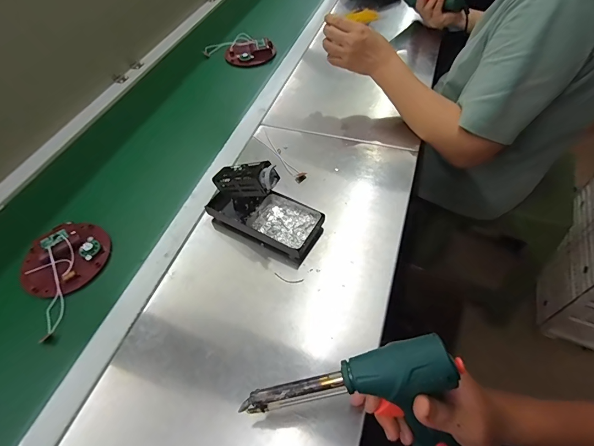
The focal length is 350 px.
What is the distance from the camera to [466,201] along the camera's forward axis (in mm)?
813

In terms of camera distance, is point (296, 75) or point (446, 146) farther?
point (296, 75)

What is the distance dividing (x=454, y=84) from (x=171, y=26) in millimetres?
987

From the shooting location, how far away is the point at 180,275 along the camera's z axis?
47.8cm

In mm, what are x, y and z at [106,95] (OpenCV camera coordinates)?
(-440, -294, 798)

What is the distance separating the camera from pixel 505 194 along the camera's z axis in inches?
29.85

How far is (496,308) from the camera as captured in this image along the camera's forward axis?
1148mm

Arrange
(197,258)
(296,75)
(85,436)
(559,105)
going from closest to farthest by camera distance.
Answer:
(85,436)
(197,258)
(559,105)
(296,75)

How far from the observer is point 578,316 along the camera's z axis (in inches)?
38.85

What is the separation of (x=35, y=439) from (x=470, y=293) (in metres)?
1.153

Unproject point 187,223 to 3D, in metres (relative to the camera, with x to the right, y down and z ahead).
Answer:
(-0.169, 0.000, 0.533)

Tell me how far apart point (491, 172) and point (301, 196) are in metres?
0.424

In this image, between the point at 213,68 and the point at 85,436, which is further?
the point at 213,68

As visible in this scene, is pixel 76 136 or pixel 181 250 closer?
pixel 181 250

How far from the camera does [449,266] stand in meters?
1.140

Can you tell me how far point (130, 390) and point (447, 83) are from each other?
0.750 meters

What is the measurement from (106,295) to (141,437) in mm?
646

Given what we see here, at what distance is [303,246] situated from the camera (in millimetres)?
477

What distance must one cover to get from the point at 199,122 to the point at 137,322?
592 mm

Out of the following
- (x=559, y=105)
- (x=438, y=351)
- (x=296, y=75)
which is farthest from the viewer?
(x=296, y=75)

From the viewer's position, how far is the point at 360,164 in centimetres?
59.5

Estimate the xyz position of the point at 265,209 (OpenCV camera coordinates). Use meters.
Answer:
(-0.048, -0.020, 0.524)

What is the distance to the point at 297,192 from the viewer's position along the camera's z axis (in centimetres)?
57.7
